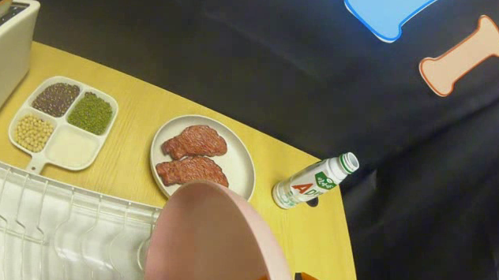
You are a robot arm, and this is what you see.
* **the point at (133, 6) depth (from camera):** 0.36 m.
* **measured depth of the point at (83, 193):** 0.28 m.
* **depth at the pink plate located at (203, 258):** 0.19 m.
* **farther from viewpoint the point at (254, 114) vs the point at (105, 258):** The point at (254, 114).
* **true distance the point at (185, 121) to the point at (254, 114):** 0.18 m.
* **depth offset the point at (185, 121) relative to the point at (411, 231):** -0.21 m.
